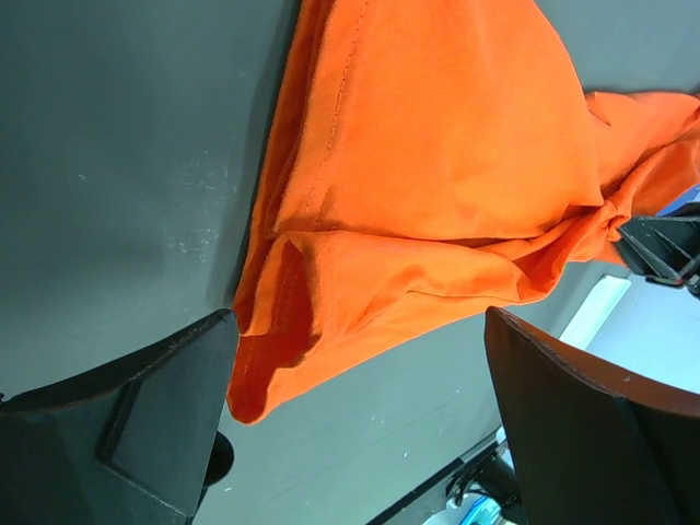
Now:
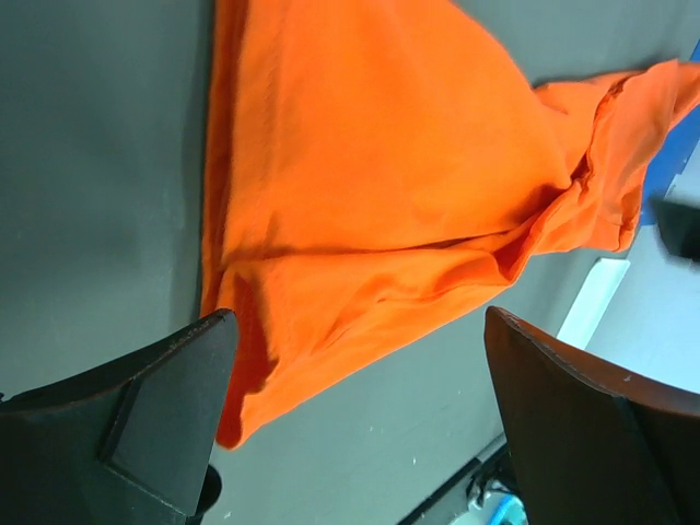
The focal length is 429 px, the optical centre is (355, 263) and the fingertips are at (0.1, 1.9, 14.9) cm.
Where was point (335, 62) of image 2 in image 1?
[414, 40]
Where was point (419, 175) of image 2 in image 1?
[466, 169]
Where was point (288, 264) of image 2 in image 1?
[339, 238]
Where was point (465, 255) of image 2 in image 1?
[492, 258]
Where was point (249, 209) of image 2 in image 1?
[310, 179]
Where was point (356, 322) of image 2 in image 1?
[385, 309]
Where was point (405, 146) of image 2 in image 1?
[459, 137]
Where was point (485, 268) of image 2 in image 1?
[510, 275]
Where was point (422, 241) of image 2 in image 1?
[457, 235]
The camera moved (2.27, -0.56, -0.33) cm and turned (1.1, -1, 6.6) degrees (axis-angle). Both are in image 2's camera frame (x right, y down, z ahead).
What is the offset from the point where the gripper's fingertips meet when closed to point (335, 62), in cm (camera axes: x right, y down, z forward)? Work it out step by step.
In image 1: (414, 40)
Lens distortion: small
With the camera's turn undone = (414, 40) rotated by (-1.1, 1, -6.6) degrees = (396, 44)
Disparity in x = 396 - 335 = 61 px
Pixels from centre = 396 - 355 = 41 px
Depth = (focal length * move right - pixels from centre * move ahead) / disparity = (429 * 2.27 - 41 * (-0.33)) / 61 = (973.83 - (-13.53)) / 61 = 987.36 / 61 = 16.2 cm
Right of the camera = (x - centre x) * depth / focal length = (335 - 355) * 16.2 / 429 = -0.8 cm
Down from the camera = (y - centre y) * depth / focal length = (62 - 263) * 16.2 / 429 = -7.6 cm
Offset = (right, down, depth) - fingertips = (-0.8, -7.6, 16.2) - (0.1, 1.9, 14.9) = (-0.9, -9.5, 1.3) cm
Between the fingers? no
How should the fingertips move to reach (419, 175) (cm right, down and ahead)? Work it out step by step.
In image 1: (466, 169)
Lens distortion: small
With the camera's turn undone = (466, 169) rotated by (-1.1, 1, -6.6) degrees = (462, 165)
Disparity in x = 462 - 419 = 43 px
Pixels from centre = 462 - 355 = 107 px
Depth = (focal length * move right - pixels from centre * move ahead) / disparity = (429 * 2.27 - 107 * (-0.33)) / 43 = (973.83 - (-35.31)) / 43 = 1009.14 / 43 = 23.5 cm
Right of the camera = (x - centre x) * depth / focal length = (419 - 355) * 23.5 / 429 = 3.5 cm
Down from the camera = (y - centre y) * depth / focal length = (175 - 263) * 23.5 / 429 = -4.8 cm
Offset = (right, down, depth) - fingertips = (3.5, -4.8, 23.5) - (0.1, 1.9, 14.9) = (3.4, -6.7, 8.6) cm
Between the fingers? no
